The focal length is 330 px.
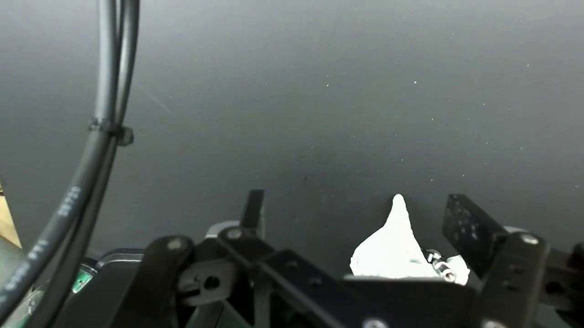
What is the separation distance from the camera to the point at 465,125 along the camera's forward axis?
473mm

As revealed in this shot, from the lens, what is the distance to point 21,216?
23.49 inches

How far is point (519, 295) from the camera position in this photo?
8.1cm

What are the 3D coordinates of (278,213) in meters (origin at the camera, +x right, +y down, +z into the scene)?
(-0.025, 0.079, 0.548)

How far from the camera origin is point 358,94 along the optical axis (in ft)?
1.55

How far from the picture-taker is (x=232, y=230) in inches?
4.53

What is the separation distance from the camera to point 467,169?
49.5 cm

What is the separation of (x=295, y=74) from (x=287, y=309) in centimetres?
40.9

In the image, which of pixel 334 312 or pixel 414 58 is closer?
pixel 334 312

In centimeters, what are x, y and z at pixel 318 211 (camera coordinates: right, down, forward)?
(4.0, 7.5, 54.1)

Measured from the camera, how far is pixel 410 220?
0.53m

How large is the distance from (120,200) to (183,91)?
0.741ft

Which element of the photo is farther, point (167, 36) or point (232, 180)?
point (232, 180)

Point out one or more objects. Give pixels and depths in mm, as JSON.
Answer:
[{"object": "cloth", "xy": [393, 254], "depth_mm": 435}]

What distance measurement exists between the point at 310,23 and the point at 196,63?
0.17m

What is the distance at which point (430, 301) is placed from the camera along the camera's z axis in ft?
0.29

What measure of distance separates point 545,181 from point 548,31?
0.684 feet
